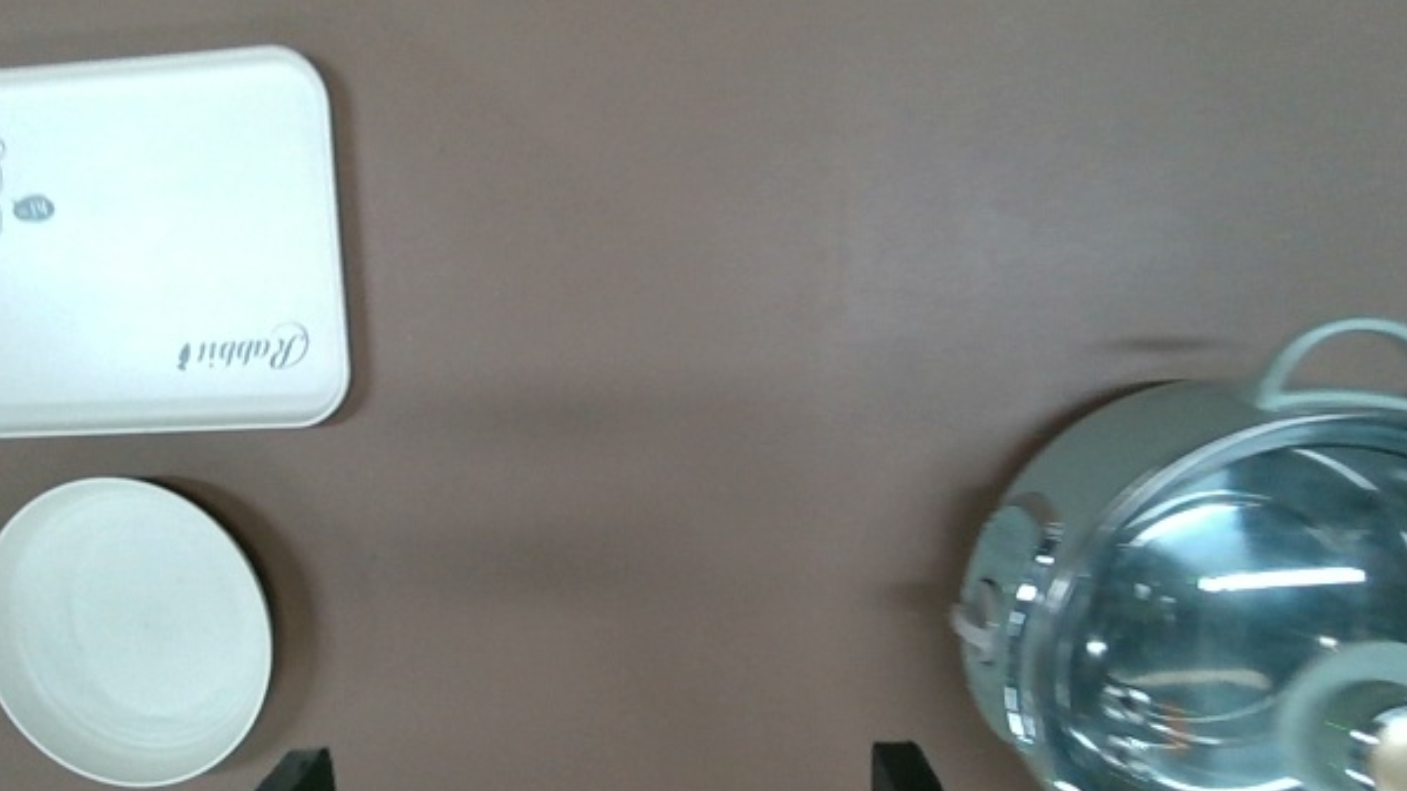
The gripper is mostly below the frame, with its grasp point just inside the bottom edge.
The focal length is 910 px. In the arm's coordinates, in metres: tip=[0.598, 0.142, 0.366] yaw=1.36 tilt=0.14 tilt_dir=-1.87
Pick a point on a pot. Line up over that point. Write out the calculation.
Pot: at (1184, 613)
Where the gripper would land: (731, 467)
Error right in the image ~ 0.234 m
Error up in the image ~ -0.067 m
Image right, in the arm's axes = (cos(yaw), sin(yaw)) = (cos(1.36), sin(1.36)) = (0.209, 0.978)
Image up, in the arm's axes = (-sin(yaw), cos(yaw)) = (-0.978, 0.209)
Move = error right * image right + error up * image up = 0.234 * (0.209, 0.978) + (-0.067) * (-0.978, 0.209) = (0.114, 0.215) m
Goal = tip + move = (0.598, 0.142) + (0.114, 0.215) = (0.712, 0.357) m
Distance to move = sqrt(0.114**2 + 0.215**2) = 0.243 m
Lined up before the move (within 0.02 m)? 0.243 >= 0.02, so no
